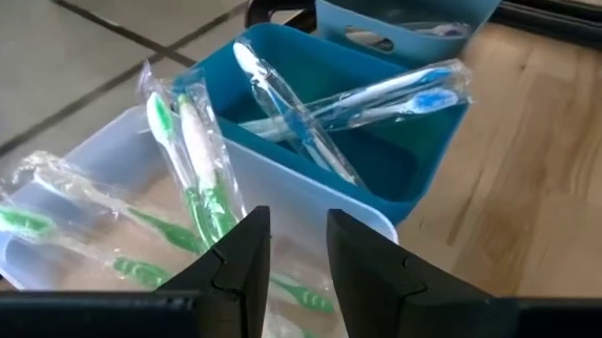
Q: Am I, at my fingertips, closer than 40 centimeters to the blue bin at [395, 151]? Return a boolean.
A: true
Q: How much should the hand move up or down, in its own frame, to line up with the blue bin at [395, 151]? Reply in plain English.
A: The up/down offset of the blue bin at [395, 151] from the tool axis, in the gripper's own frame, is 3.0 centimeters down.
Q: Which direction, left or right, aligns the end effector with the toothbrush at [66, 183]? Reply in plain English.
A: The lateral correction needed for the toothbrush at [66, 183] is to the left.
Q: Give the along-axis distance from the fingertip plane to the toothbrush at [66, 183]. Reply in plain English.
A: In the gripper's forward direction, the gap from the tips to the toothbrush at [66, 183] measures 7.4 centimeters.
